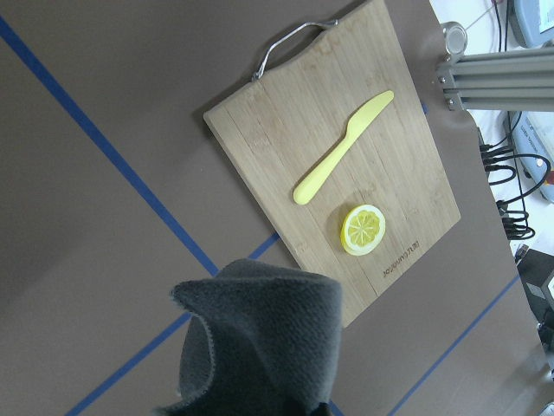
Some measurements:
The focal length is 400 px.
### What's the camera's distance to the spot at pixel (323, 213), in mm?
467

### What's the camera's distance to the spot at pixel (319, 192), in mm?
457

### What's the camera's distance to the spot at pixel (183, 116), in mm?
382

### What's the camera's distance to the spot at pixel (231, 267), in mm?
189

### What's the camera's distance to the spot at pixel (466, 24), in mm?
663

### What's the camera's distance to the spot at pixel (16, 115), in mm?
322

